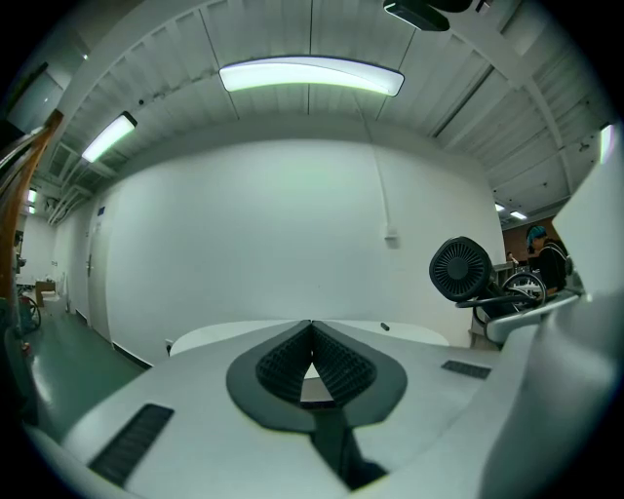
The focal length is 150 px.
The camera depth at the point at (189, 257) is 92.7 cm.
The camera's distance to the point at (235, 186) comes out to 102.8 cm.
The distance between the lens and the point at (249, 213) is 99.9 cm.
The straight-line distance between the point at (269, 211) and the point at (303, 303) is 68.3 cm.
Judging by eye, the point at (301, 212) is 101.8 cm from the camera.
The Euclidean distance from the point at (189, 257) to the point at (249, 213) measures 57.7 cm.
